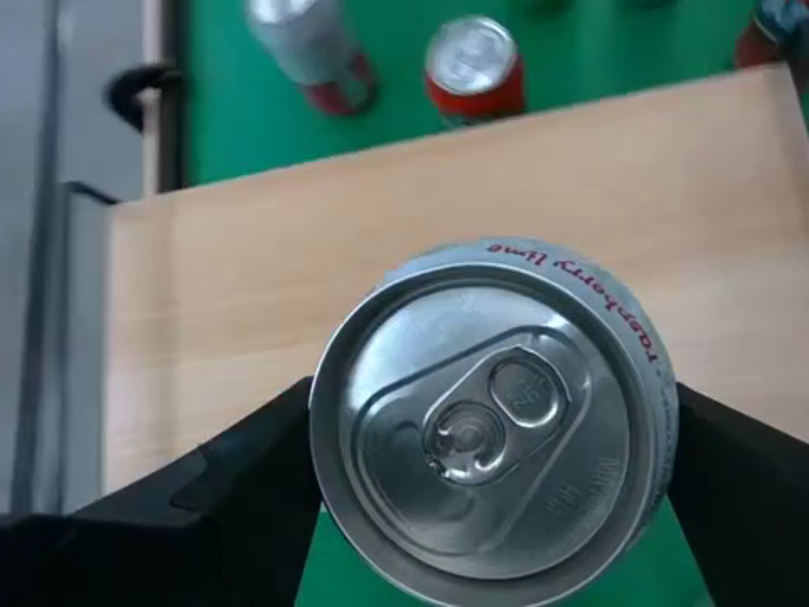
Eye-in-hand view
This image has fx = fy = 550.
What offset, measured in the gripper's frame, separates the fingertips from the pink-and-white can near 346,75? Left by 9.1cm, up by 8.3cm, forward by 38.5cm
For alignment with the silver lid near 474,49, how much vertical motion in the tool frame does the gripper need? Up by 9.2cm
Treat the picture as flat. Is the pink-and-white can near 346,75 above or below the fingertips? Above
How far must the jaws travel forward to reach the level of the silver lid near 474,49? 27.7cm
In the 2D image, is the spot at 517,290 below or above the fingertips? Above
